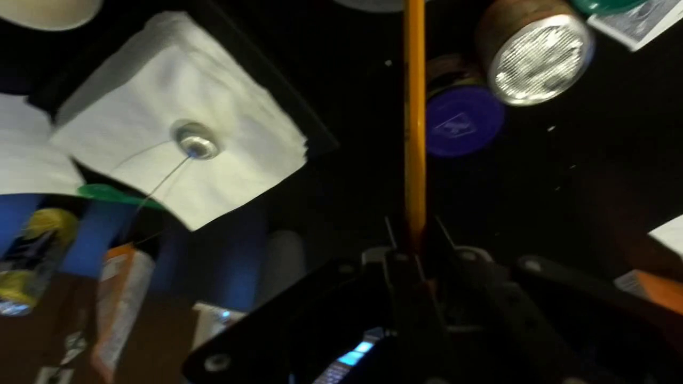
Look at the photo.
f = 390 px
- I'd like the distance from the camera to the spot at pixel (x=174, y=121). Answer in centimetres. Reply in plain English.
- Measured from the camera, the spot at pixel (x=174, y=121) is 35.5 centimetres away.
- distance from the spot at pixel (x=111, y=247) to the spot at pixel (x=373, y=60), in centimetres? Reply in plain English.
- The real-world distance between the spot at pixel (x=111, y=247) and the spot at pixel (x=373, y=60) is approximately 53.7 centimetres.
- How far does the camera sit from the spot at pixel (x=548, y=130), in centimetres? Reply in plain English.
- As far as I can tell, the spot at pixel (x=548, y=130) is 49.8 centimetres from the camera.
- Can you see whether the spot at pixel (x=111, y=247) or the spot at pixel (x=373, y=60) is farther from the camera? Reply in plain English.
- Seen from the camera, of the spot at pixel (x=111, y=247) and the spot at pixel (x=373, y=60) the further one is the spot at pixel (x=111, y=247).
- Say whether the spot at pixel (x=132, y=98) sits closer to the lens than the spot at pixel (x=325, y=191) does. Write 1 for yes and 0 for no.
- 1
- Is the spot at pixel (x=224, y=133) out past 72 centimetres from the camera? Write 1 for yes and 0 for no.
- 0
